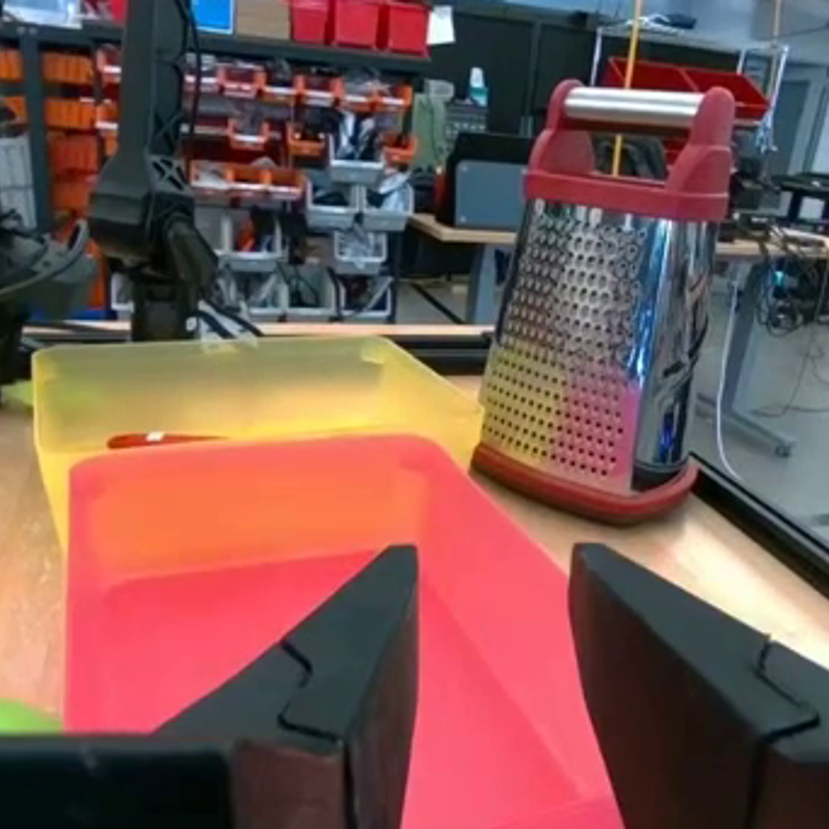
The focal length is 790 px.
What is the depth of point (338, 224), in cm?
213.5
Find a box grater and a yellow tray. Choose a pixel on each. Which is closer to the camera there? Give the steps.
Box grater: pixel (602, 311), depth ≈ 48.2 cm
Yellow tray: pixel (311, 386), depth ≈ 60.4 cm
Compare the depths: 48.2 < 60.4
Closer: box grater
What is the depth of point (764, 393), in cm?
363.2
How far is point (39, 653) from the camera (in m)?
0.35
